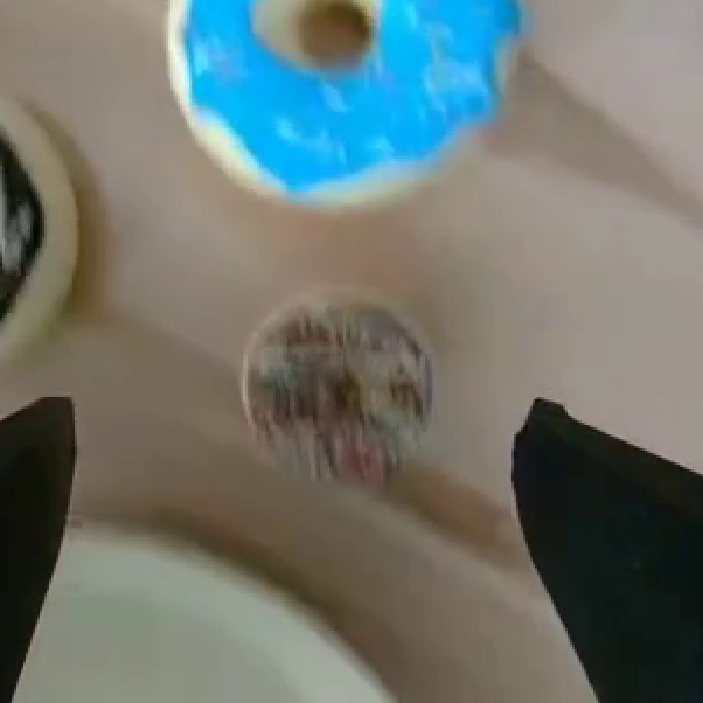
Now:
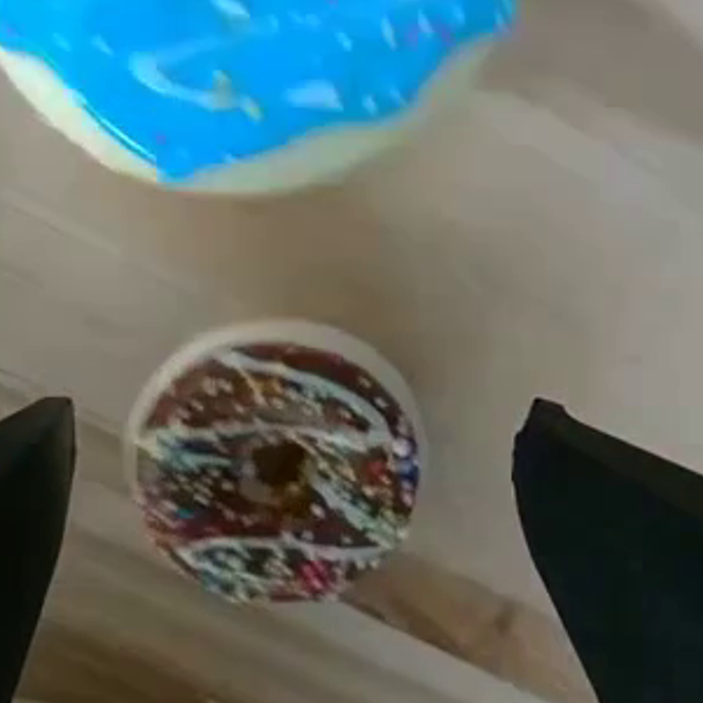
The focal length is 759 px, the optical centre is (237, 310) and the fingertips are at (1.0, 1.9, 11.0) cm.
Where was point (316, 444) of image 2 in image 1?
[366, 371]
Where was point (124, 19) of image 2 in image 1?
[272, 99]
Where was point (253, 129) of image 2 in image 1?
[342, 162]
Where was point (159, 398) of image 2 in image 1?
[268, 334]
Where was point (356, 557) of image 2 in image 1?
[391, 456]
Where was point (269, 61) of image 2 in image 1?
[354, 126]
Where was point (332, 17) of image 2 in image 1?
[390, 103]
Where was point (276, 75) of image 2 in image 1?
[358, 133]
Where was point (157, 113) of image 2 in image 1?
[287, 152]
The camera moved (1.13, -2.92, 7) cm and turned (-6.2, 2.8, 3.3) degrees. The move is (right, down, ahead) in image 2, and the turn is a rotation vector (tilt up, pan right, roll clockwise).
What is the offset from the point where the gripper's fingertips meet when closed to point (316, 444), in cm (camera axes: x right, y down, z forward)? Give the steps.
Same point in image 1: (366, 371)
Lens distortion: small
Corrected for the turn = (366, 371) rotated by (6.2, -2.8, -3.3) degrees = (329, 282)
Parallax in y = 282 - 444 = -162 px
Pixels from centre = 282 - 310 = -28 px
Depth = (focal length · move down - pixels from centre · move ahead) / parallax = (759 · (-2.92) - (-28) · 7) / (-162) = (-2216.28 - (-196)) / (-162) = -2020.28 / (-162) = 12.5 cm
Right of the camera = (x - centre x) · depth / focal length = (316 - 237) · 12.5 / 759 = 1.3 cm
Down from the camera = (y - centre y) · depth / focal length = (444 - 310) · 12.5 / 759 = 2.2 cm
From the fingertips = (right, down, depth) - fingertips = (1.3, 2.2, 12.5) - (1.0, 1.9, 11.0) = (0.3, 0.3, 1.5) cm
Would closing now pinch that exact spot? maybe
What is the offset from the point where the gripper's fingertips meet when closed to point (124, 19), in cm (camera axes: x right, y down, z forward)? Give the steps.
Same point in image 1: (272, 99)
Lens distortion: small
Corrected for the turn = (272, 99) rotated by (6.2, -2.8, -3.3) degrees = (220, 7)
Parallax in x = 220 - 124 = 96 px
Pixels from centre = 220 - 237 = -17 px
Depth = (focal length · move right - pixels from centre · move ahead) / parallax = (759 · 1.13 - (-17) · 7) / 96 = (857.67 - (-119)) / 96 = 976.67 / 96 = 10.2 cm
Right of the camera = (x - centre x) · depth / focal length = (124 - 237) · 10.2 / 759 = -1.5 cm
Down from the camera = (y - centre y) · depth / focal length = (19 - 310) · 10.2 / 759 = -3.9 cm
From the fingertips = (right, down, depth) - fingertips = (-1.5, -3.9, 10.2) - (1.0, 1.9, 11.0) = (-2.5, -5.8, -0.8) cm
Would closing now pinch that exact spot? no
